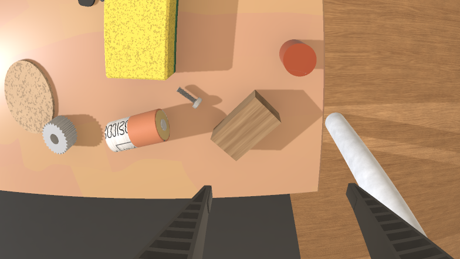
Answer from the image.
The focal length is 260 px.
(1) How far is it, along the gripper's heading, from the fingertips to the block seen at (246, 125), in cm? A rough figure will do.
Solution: Around 8 centimetres forward.
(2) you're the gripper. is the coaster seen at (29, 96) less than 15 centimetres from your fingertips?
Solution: No.
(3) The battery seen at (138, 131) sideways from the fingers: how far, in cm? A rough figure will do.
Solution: Just about 13 centimetres to the left.
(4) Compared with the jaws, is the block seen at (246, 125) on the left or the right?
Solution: Should be left.
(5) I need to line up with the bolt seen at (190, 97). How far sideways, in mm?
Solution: Maybe 77 millimetres to the left.
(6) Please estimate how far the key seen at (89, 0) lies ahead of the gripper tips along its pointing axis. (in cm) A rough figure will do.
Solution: Around 10 centimetres forward.
